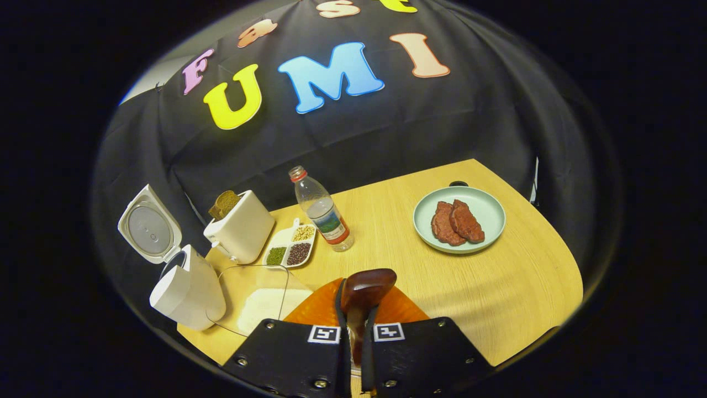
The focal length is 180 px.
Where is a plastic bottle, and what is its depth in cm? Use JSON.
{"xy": [315, 200], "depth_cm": 32.2}
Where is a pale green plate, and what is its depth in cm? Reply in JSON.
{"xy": [484, 206], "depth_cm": 32.1}
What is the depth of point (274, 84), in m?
0.494
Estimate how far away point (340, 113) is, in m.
0.560
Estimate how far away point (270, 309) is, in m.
0.284
